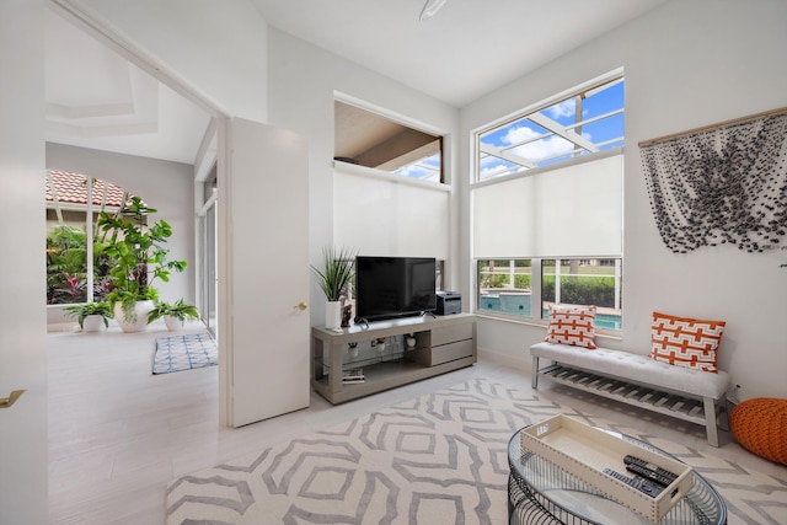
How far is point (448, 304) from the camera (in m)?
3.783
